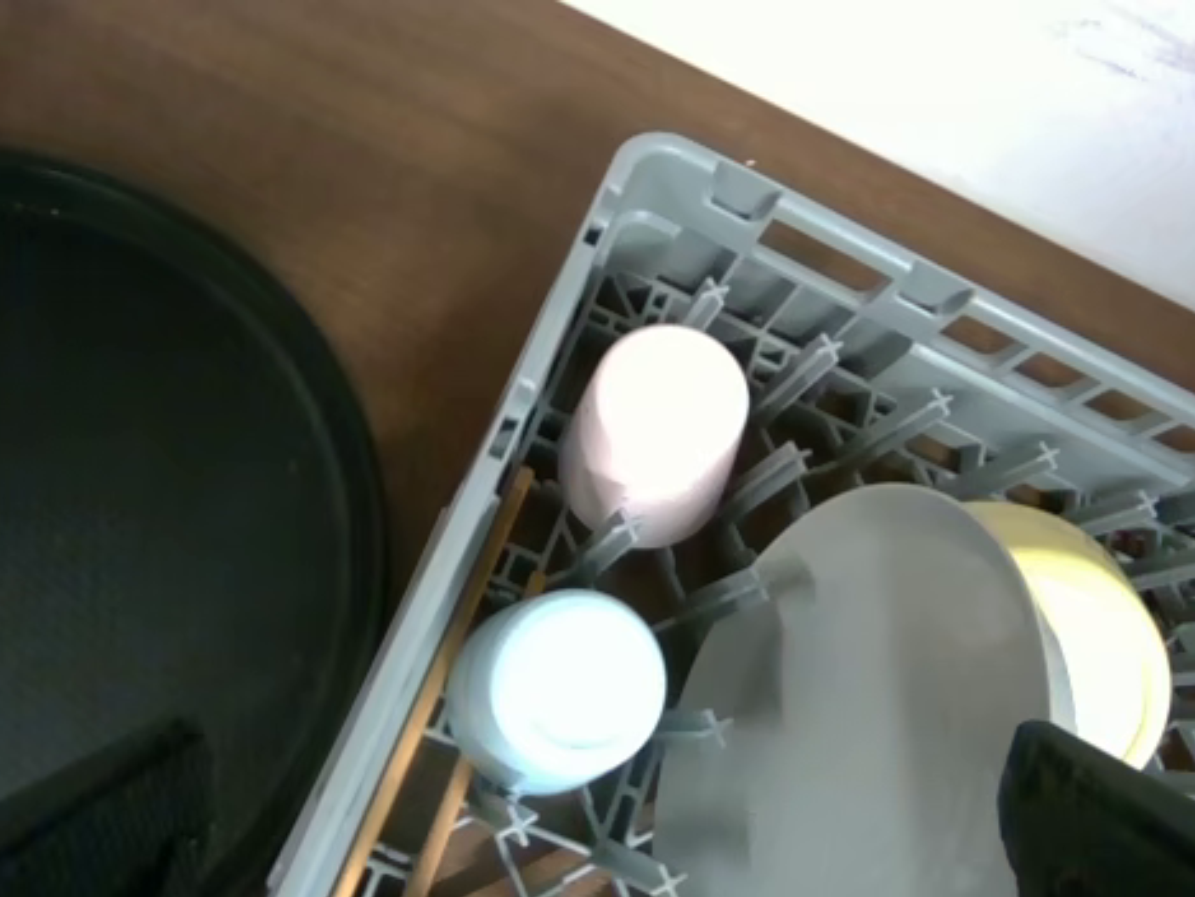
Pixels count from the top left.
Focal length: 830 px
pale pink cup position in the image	(658, 426)
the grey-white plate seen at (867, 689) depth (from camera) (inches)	11
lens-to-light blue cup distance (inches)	10
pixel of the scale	not found
